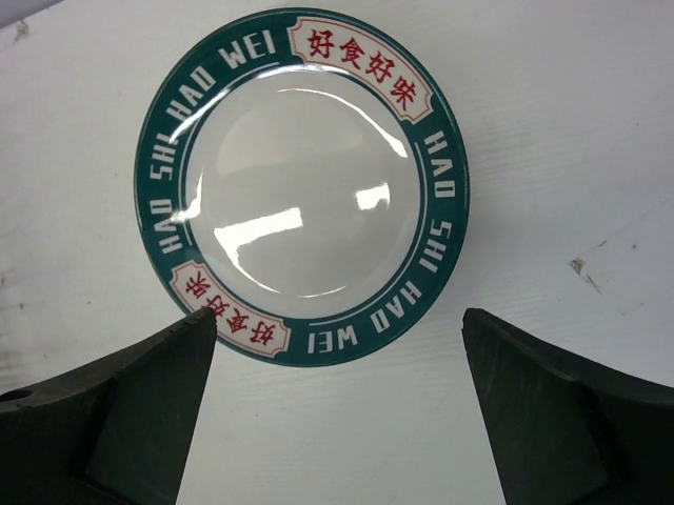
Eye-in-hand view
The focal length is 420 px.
The camera is separated from the top plate @ (x=305, y=184) by 26 cm.
The camera depth at point (x=338, y=66) is 24 cm.
Point (x=504, y=462) is at a depth of 11 cm.
Measured from the camera, point (x=309, y=357) is 25 cm away.
